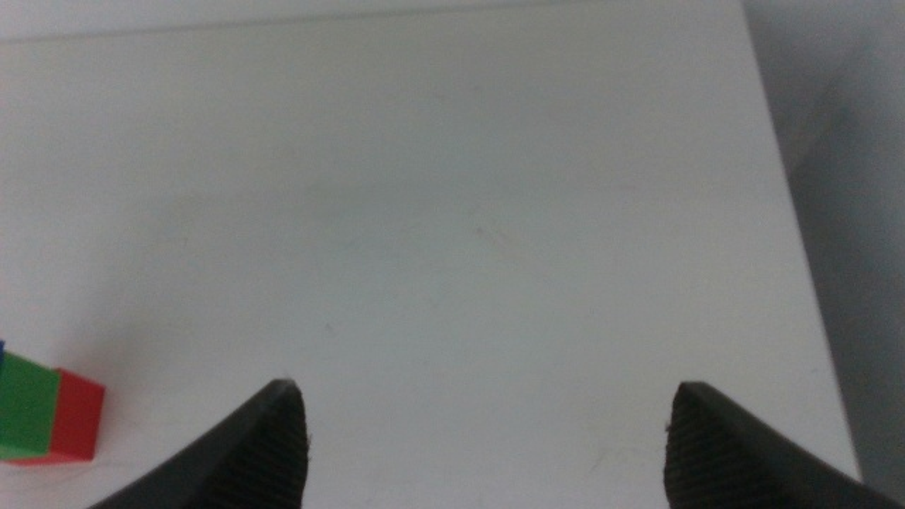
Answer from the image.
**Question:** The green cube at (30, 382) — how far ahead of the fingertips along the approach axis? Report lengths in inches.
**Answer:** In the gripper's forward direction, the gap from the tips to the green cube at (30, 382) measures 9.0 in.

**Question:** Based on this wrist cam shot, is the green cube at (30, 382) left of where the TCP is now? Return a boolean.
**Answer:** true

